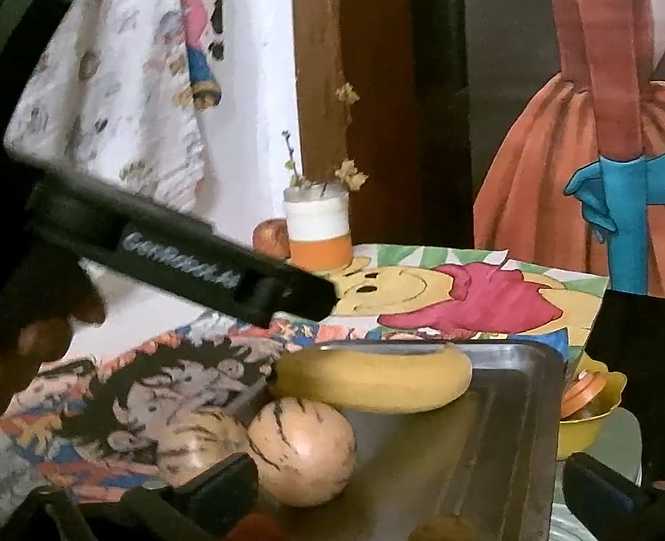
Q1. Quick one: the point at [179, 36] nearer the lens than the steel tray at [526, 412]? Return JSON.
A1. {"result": false}

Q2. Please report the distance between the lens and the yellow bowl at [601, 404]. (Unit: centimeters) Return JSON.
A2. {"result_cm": 55.0}

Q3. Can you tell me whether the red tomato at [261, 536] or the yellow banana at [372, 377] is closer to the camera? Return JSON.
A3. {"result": "red tomato"}

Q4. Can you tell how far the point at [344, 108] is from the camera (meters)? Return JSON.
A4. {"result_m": 0.653}

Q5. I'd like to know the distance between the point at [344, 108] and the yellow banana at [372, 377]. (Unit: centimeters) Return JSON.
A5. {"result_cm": 49.0}

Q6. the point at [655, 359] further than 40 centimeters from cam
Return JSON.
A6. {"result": true}

